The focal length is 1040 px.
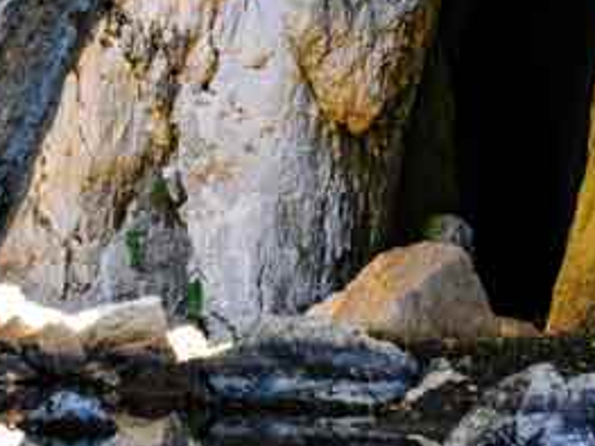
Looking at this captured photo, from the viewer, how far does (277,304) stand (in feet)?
31.1

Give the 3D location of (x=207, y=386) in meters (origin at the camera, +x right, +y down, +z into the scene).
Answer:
(-0.48, 0.86, 5.42)

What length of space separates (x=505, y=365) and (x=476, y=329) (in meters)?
2.52

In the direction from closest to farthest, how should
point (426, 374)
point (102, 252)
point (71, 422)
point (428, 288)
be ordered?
point (71, 422) → point (426, 374) → point (428, 288) → point (102, 252)

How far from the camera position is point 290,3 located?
378 inches

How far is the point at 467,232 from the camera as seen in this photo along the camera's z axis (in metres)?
11.3

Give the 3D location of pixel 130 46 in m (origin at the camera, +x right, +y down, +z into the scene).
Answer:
(-1.60, -1.69, 9.83)

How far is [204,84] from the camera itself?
32.2 feet

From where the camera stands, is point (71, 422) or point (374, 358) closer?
point (71, 422)

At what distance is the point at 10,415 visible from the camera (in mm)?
4749

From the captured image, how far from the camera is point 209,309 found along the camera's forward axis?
31.3 ft

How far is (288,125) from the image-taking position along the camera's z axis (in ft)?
31.9

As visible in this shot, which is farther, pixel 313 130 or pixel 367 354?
pixel 313 130

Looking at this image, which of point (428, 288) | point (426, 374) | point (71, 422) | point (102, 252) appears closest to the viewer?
point (71, 422)

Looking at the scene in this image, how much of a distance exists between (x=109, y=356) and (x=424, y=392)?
6.62ft

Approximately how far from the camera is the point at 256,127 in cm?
971

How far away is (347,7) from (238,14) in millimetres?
1022

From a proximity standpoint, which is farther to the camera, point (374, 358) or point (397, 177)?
point (397, 177)

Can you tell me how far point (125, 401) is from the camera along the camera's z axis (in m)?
5.57

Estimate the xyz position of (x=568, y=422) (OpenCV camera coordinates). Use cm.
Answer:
(83, 61, 329)

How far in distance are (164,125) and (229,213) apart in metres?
1.09

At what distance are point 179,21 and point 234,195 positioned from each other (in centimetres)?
173

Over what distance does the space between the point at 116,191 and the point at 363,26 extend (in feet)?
9.01
